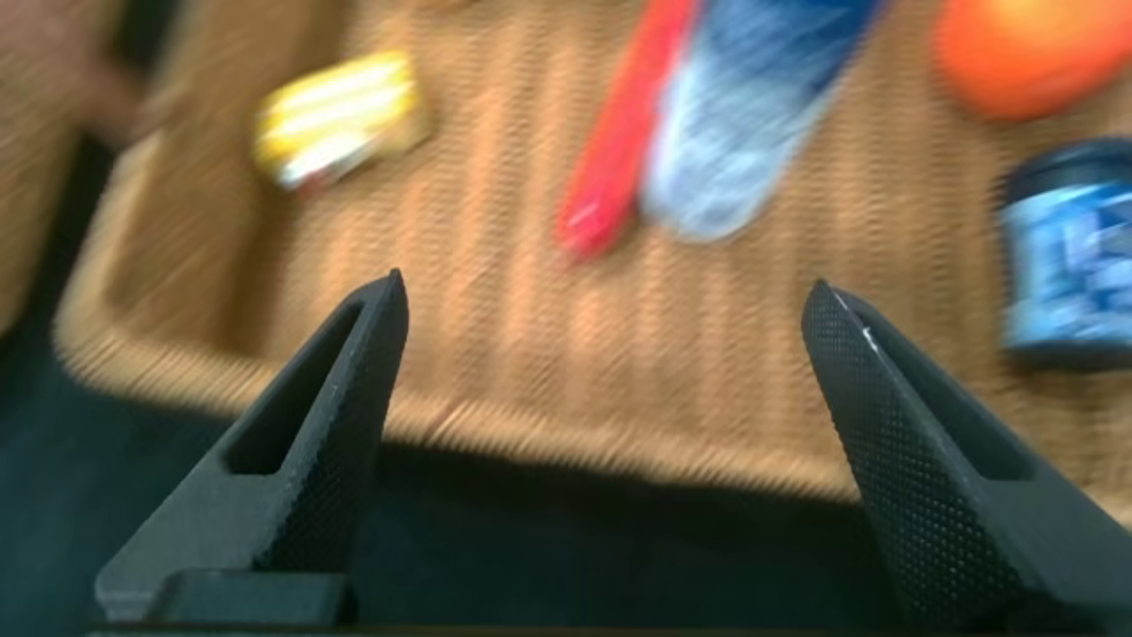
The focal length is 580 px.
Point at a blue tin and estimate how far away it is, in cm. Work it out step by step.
Location: (1067, 250)
Opposite edges: (1065, 149), (1065, 365)
Size in the image = 365 - 149 = 216 px
Physical size ~ 8.2 cm
Depth = focal length * physical size / size in the image = 580 * 8.2 / 216 = 22.0 cm
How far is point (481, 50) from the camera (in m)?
0.289
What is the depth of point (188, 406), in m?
0.252
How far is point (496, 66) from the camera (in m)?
0.286
